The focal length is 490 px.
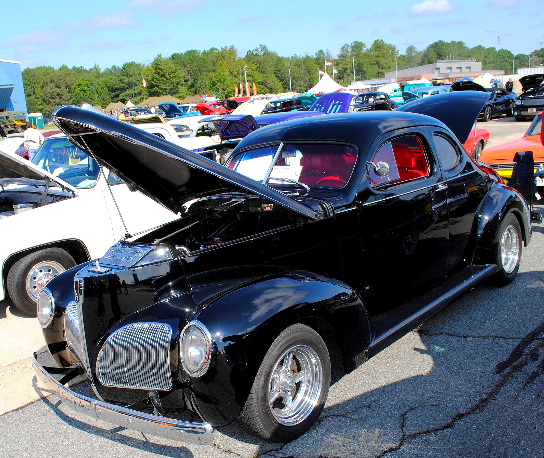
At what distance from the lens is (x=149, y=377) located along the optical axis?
8.55ft

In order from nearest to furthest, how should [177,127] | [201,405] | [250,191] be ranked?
[201,405] < [250,191] < [177,127]

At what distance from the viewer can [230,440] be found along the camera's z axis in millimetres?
3031

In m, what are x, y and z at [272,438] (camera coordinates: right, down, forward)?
(0.01, 1.17, 2.76)

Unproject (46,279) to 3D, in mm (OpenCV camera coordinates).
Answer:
(-2449, 551, 5371)

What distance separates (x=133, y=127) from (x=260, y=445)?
2.00m

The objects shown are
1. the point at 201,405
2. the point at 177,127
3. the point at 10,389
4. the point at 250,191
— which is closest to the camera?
the point at 201,405

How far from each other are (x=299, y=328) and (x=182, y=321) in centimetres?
66

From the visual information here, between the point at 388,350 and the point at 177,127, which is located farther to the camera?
the point at 177,127

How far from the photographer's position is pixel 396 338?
11.6ft

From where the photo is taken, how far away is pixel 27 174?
575cm

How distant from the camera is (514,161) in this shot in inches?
285

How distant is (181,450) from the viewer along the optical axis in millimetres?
2973

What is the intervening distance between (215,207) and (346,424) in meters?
1.77

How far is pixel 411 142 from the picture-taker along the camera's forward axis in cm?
436

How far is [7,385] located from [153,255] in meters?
1.96

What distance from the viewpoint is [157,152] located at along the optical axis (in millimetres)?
3004

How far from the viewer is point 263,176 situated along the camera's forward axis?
4160mm

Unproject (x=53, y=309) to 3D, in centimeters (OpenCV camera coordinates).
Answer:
(-145, 54, 327)

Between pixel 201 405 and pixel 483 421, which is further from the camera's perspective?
pixel 483 421

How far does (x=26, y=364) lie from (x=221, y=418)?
262cm

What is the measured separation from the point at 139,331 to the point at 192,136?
13778 millimetres

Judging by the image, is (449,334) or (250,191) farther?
(449,334)
